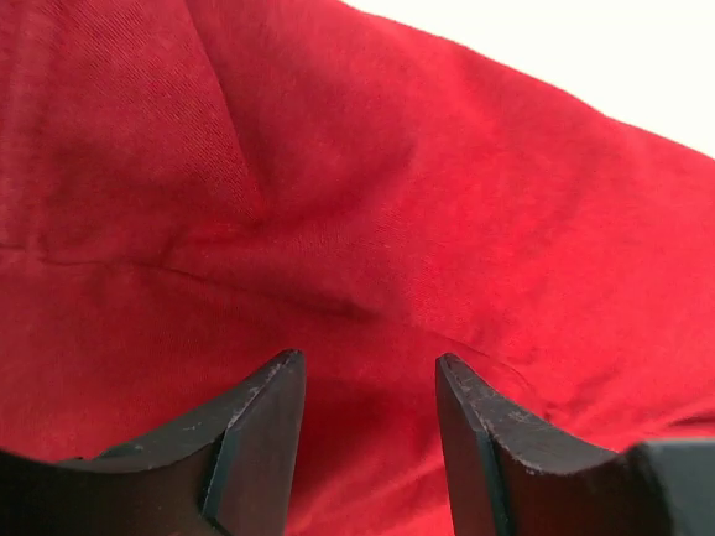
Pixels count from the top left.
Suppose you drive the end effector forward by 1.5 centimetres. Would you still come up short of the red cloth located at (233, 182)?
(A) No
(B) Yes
B
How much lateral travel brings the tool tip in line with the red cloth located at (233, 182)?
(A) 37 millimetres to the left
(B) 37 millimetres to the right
A
